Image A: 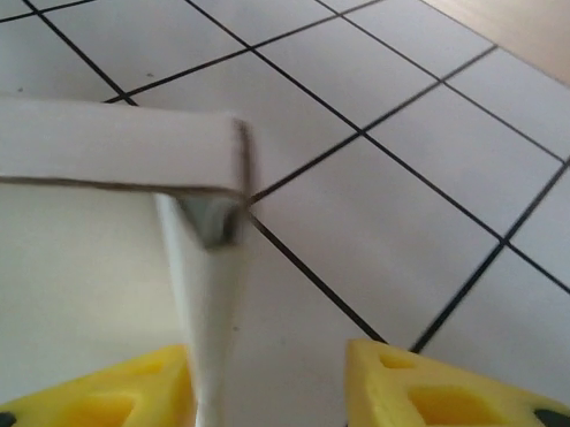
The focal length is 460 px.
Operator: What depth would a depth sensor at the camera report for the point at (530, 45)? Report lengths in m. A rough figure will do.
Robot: 0.37
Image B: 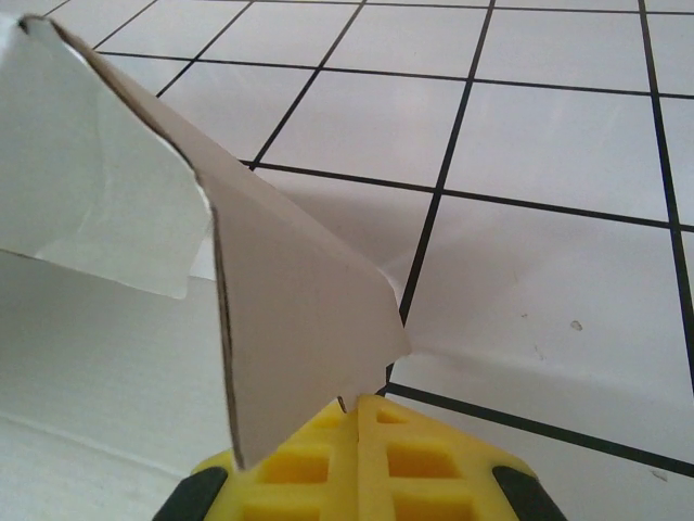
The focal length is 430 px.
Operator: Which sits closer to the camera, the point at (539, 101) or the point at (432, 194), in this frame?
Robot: point at (432, 194)
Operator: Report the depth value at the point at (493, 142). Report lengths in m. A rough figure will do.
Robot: 0.22
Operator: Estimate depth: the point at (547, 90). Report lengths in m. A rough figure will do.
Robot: 0.25
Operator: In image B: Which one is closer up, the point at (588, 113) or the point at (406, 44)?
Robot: point at (588, 113)
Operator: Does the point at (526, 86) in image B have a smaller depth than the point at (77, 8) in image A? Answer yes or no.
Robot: Yes.
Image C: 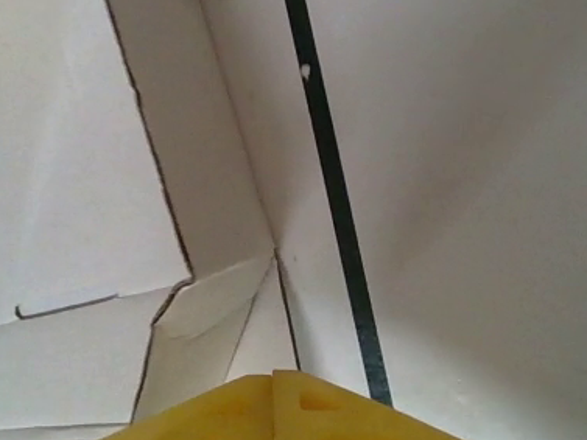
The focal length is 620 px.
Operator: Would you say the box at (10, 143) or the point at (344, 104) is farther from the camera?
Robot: box at (10, 143)
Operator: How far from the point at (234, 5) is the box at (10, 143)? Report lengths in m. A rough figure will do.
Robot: 0.07
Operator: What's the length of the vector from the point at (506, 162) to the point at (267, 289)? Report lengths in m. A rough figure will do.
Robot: 0.05
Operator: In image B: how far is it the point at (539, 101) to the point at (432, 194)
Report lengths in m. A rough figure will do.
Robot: 0.10
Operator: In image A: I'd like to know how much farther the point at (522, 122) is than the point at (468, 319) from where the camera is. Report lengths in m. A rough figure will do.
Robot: 0.11
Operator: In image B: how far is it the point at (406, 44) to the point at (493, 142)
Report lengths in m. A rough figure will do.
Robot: 0.12
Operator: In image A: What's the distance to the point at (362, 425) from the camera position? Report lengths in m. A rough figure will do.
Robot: 0.08
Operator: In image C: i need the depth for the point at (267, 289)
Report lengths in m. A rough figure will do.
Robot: 0.12
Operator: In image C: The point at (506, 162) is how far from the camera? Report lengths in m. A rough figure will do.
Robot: 0.09
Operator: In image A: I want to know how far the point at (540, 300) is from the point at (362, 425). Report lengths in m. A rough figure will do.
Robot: 0.18
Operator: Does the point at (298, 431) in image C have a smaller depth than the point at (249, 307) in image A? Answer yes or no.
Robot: Yes.
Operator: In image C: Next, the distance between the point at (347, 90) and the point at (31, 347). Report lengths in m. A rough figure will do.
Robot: 0.11
